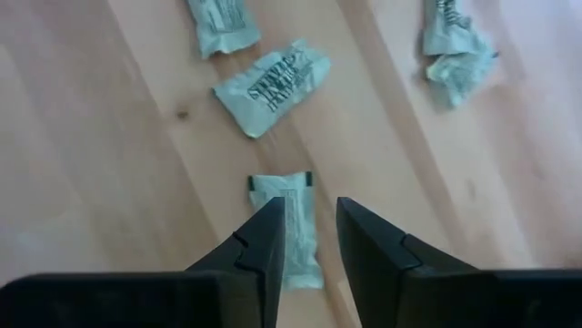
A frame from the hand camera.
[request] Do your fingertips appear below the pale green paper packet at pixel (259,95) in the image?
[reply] yes
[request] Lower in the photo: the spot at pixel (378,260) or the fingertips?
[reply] the spot at pixel (378,260)
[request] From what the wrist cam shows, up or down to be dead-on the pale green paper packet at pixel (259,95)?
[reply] up
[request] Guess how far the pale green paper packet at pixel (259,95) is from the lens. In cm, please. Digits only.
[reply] 14.3
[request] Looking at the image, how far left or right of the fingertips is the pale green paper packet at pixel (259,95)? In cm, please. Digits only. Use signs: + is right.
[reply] -2.5
